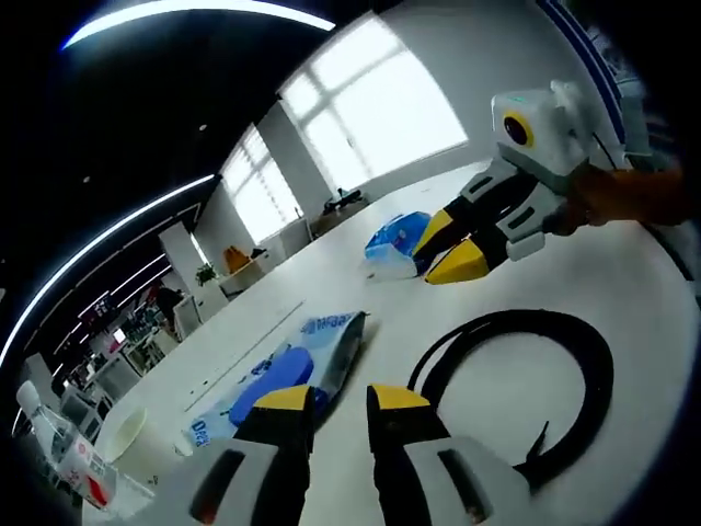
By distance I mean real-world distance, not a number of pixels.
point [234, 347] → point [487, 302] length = 0.42 m
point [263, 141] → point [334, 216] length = 1.81 m
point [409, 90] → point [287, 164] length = 1.87 m
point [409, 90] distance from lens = 1.61 m
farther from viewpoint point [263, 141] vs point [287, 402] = point [263, 141]
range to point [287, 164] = 2.83 m
